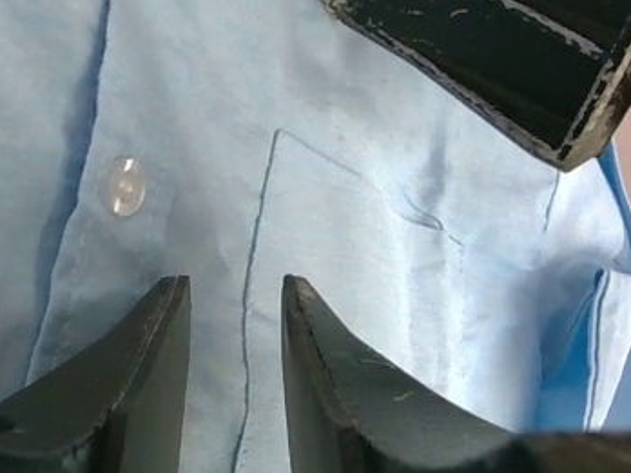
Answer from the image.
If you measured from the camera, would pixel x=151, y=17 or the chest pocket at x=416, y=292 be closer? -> That's pixel x=151, y=17.
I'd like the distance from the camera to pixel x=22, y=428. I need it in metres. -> I'd say 0.070 m.
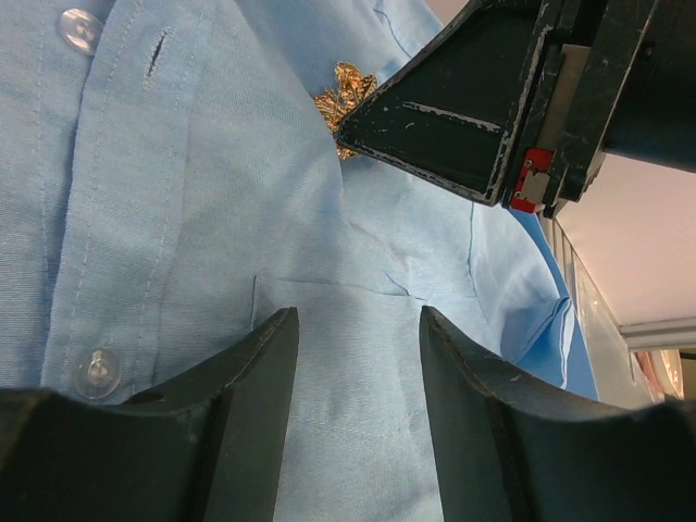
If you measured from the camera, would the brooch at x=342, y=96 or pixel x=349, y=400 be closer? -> That's pixel x=349, y=400.
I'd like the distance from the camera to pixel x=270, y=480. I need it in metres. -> I'd say 0.104 m.
